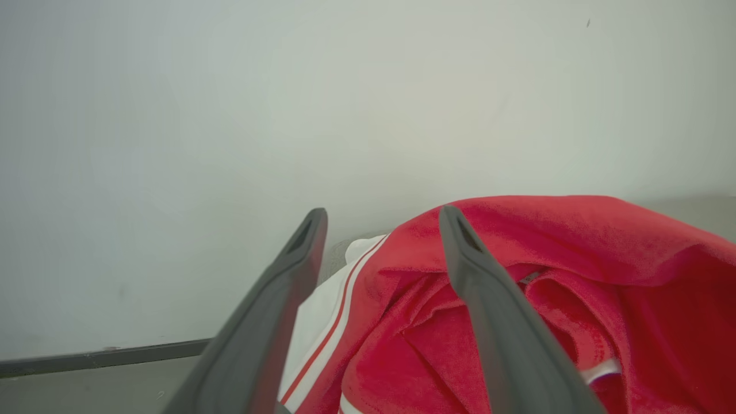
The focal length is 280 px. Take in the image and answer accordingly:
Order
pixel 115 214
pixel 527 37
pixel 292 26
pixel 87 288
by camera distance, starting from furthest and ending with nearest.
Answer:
pixel 87 288 → pixel 115 214 → pixel 527 37 → pixel 292 26

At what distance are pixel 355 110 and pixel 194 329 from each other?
1.680ft

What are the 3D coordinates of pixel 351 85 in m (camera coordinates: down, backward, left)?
(-0.122, -0.292, 0.016)

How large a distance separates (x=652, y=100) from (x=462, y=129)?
0.990ft

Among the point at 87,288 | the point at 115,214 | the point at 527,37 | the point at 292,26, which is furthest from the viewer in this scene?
the point at 87,288

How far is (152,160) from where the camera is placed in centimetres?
30.5

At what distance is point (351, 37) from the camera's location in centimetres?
26.4

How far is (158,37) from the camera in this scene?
0.235 meters

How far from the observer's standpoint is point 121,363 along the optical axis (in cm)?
46.8

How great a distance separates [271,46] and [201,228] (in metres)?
0.254

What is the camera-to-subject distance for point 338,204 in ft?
1.291

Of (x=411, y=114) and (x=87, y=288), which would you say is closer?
(x=411, y=114)

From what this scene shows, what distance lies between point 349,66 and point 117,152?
260 mm

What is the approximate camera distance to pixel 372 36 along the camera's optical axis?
0.266 meters

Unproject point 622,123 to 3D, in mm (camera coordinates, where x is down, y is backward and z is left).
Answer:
(-117, -401, -373)

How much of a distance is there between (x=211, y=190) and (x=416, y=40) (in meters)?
0.285

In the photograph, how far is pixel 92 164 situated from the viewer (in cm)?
29.4

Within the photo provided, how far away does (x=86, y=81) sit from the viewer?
244 millimetres

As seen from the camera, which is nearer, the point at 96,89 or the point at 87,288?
the point at 96,89

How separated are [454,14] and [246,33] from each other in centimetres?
19.3

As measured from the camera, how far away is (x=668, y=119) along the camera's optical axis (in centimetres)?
42.0

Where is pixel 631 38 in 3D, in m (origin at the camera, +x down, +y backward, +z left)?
(-0.195, -0.316, -0.311)
